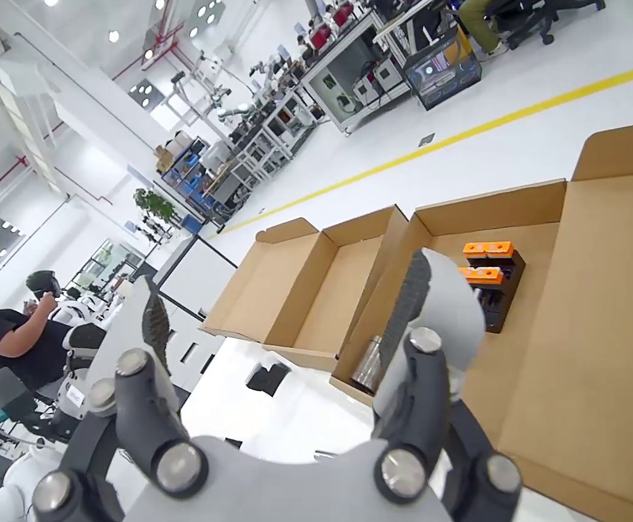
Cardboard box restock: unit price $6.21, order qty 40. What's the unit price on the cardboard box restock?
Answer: The unit price is $6.21.
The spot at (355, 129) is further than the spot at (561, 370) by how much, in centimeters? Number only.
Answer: 349.6
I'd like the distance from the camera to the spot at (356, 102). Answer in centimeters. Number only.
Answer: 346.2
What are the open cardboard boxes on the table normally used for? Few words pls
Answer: Packing and holding items
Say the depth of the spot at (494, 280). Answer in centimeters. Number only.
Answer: 36.1
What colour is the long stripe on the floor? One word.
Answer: Yellow
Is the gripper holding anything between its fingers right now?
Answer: No, the gripper's fingers are open and empty.
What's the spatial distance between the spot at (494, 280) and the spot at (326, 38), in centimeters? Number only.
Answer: 392.4
